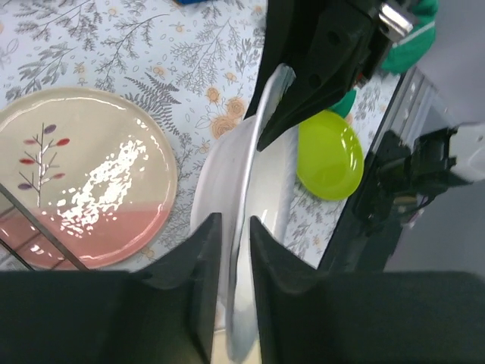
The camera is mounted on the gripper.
**Question:** What is the forward (approach-axis) distance from the jaw tips to the plate @ (88, 162)? A rough figure will do.
**Answer:** 155 mm.

**Question:** Looking at the image, how far left or right of the fingertips is the plate @ (88, 162)? A rough figure will do.
**Answer:** Left: 171 mm.

